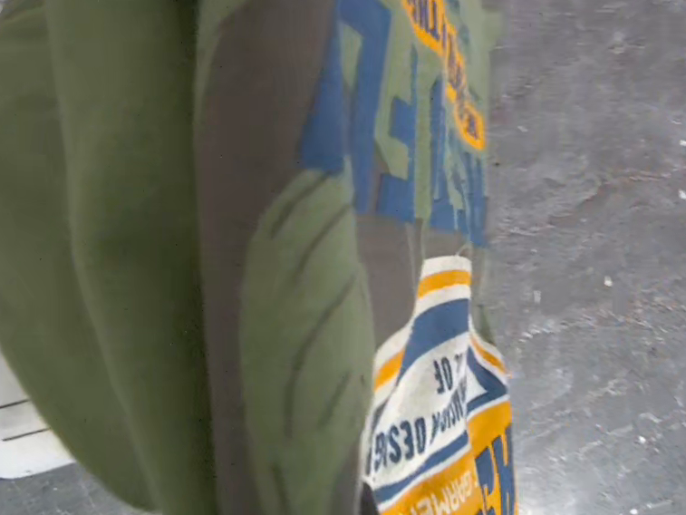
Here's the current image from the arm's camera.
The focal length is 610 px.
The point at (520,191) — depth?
That's 29.7 cm.

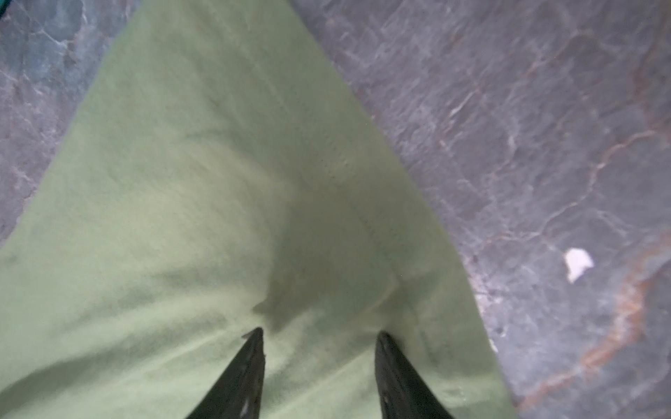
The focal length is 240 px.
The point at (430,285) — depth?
That's 8.8 cm.

